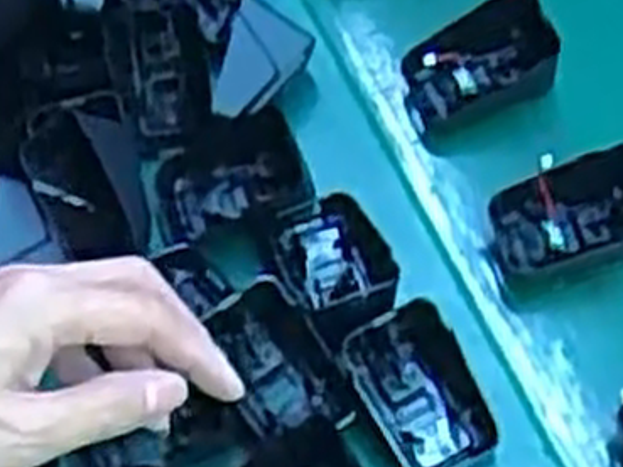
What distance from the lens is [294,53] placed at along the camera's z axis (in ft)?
2.111

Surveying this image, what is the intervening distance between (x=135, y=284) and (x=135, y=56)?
211mm

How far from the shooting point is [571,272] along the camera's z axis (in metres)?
0.619

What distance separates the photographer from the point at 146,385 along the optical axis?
44.4cm

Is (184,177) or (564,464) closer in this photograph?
(564,464)

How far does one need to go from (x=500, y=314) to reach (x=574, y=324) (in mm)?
33

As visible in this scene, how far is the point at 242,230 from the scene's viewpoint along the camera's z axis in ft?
2.007

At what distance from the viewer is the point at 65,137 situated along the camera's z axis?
59.0 cm

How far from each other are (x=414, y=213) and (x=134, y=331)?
0.224m

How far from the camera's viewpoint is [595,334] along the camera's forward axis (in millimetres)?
609

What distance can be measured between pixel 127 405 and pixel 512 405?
0.209 meters

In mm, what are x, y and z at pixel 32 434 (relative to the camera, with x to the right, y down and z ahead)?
(-85, 61, 408)

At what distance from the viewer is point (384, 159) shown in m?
0.640

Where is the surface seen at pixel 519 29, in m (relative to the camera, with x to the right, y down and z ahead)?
(0.096, -0.095, 0.643)

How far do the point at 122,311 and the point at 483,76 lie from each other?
28.2 cm

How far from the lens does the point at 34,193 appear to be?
60.1 centimetres

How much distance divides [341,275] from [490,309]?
0.224 feet

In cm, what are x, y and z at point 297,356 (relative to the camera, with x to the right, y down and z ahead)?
(-0.6, 5.2, 57.2)

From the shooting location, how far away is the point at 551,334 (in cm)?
60.9
